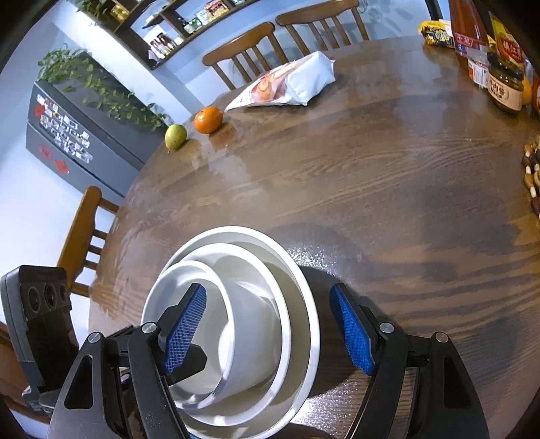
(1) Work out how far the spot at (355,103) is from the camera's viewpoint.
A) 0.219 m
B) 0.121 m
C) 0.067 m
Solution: A
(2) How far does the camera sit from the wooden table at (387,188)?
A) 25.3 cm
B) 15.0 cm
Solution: B
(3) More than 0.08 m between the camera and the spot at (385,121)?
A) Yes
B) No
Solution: A
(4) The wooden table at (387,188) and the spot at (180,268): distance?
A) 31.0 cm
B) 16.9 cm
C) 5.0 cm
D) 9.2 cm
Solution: B
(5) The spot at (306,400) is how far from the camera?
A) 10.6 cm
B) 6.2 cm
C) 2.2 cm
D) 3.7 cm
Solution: A
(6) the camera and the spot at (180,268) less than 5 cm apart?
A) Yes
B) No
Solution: B
